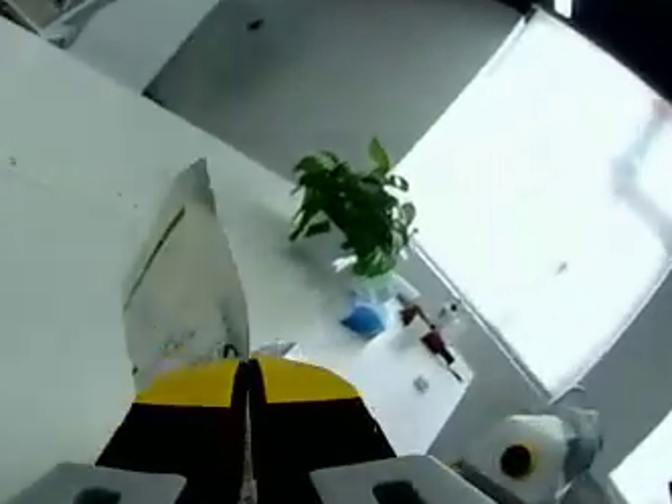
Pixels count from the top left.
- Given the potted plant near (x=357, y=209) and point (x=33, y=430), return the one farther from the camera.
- The potted plant near (x=357, y=209) is further.
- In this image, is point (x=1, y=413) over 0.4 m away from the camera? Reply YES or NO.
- NO
